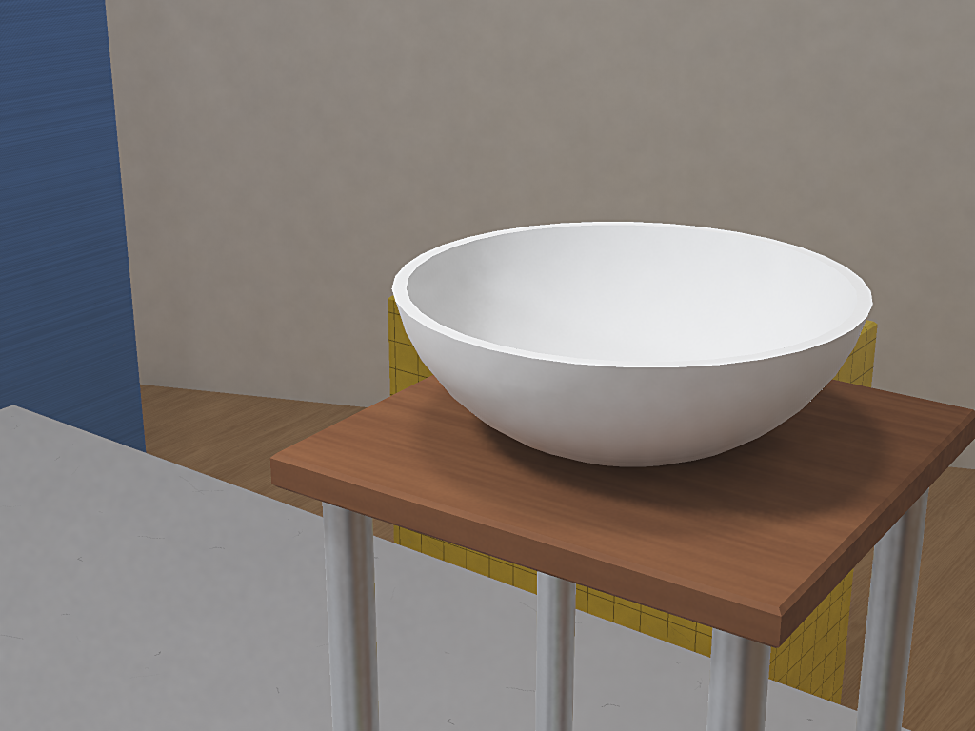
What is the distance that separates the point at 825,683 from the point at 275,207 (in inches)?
69.63

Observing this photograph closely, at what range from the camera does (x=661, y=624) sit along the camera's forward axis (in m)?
1.880

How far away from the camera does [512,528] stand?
279 mm

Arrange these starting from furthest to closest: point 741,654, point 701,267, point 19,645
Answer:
point 19,645, point 701,267, point 741,654

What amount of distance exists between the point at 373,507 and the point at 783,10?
274.6 cm

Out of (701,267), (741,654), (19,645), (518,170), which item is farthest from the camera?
(518,170)

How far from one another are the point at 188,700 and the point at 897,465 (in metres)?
0.529

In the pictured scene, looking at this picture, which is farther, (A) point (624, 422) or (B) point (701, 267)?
(B) point (701, 267)

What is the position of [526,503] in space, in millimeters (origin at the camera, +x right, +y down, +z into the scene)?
(8, 27, 288)

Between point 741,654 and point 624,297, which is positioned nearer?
point 741,654

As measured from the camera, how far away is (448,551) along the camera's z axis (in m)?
2.074

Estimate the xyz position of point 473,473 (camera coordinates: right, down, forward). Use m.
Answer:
(-0.003, 0.022, 0.301)

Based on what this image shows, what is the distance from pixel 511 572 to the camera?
201.2 cm

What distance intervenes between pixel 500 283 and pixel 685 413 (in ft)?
0.283

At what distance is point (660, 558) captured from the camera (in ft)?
0.876

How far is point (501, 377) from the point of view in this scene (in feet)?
0.911

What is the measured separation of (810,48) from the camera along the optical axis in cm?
288.9

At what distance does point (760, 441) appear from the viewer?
0.316 meters

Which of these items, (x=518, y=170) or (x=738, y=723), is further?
(x=518, y=170)

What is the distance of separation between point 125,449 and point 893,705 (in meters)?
0.780

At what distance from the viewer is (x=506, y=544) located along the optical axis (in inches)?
11.03

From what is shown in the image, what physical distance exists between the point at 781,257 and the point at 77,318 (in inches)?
76.60

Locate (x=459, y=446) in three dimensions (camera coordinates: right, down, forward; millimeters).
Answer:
(-6, 17, 314)
